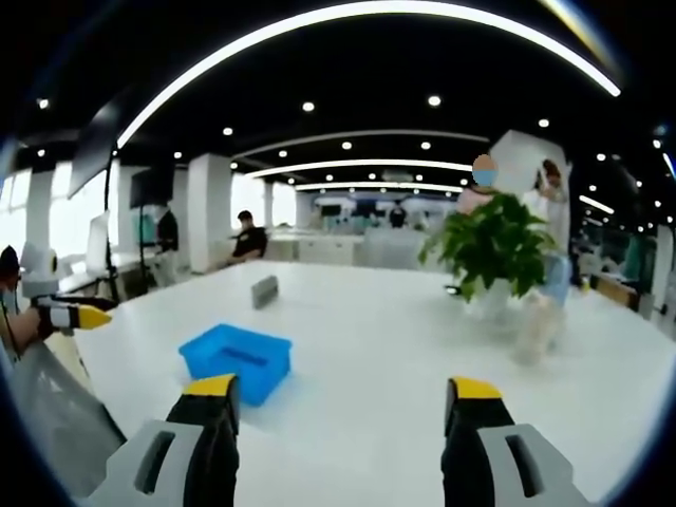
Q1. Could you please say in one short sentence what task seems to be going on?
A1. Two grippers are held over a table with a blue bin on it, but the exact task isn't clear.

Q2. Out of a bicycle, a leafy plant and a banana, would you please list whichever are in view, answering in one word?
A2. Plant

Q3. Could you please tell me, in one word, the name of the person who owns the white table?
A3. Unknown

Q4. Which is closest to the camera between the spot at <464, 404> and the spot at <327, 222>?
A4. spot at <464, 404>

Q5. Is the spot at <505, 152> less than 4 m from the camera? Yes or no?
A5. Yes

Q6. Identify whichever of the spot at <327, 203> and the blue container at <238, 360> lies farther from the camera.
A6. spot at <327, 203>

